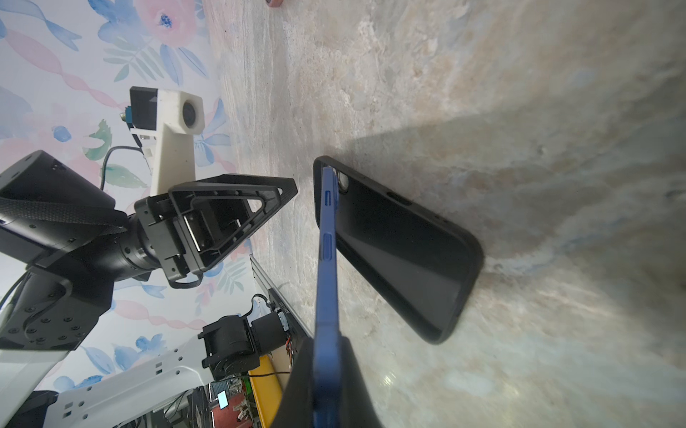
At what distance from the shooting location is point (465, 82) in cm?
10.5

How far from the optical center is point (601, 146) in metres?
0.075

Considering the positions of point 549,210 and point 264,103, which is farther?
point 264,103

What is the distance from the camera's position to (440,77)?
0.376 feet

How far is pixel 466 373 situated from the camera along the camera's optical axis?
0.138m

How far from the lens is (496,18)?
0.091 m

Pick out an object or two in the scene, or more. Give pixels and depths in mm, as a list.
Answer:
- case (401, 251): 152 mm
- phone (326, 259): 98 mm

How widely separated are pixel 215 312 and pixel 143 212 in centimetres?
62.8

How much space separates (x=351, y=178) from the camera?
0.179 m

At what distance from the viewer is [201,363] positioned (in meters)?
0.378

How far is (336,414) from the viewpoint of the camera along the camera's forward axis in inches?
2.46

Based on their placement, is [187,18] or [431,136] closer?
[431,136]

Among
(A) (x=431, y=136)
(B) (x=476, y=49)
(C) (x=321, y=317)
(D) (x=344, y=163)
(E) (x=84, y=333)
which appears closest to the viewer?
(C) (x=321, y=317)

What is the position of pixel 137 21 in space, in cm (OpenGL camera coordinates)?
(-42.7, 41.6, -54.7)

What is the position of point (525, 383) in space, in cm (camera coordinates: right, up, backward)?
(9.3, -7.3, -11.0)

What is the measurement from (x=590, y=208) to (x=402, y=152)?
8.3 cm

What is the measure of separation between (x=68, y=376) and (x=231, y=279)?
15.82 inches

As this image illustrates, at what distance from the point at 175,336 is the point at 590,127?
84.5 centimetres
